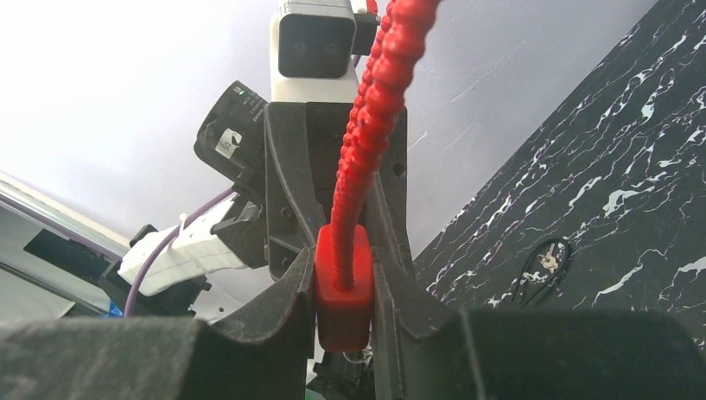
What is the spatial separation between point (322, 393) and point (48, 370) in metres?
0.56

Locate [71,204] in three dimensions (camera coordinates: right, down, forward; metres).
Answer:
(-0.589, 0.009, 0.773)

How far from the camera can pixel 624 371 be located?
3.4cm

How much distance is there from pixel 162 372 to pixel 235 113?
266 millimetres

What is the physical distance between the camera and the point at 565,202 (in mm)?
515

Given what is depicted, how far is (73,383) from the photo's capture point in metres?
0.03

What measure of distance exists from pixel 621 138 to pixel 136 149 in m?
0.81

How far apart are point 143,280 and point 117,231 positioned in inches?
18.22

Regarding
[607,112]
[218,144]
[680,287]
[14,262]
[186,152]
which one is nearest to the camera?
[218,144]

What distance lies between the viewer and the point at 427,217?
31.86 inches

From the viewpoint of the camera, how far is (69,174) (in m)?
0.75

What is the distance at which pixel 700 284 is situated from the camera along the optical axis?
0.33m

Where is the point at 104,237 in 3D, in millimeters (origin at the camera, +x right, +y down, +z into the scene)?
(-525, 79, 783)

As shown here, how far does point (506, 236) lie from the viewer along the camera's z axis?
0.58 m

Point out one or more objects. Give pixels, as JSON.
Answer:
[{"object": "red cable lock", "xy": [343, 298]}]

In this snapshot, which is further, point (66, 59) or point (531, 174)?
point (66, 59)

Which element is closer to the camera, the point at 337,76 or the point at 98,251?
the point at 337,76

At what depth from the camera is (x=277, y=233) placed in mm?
217
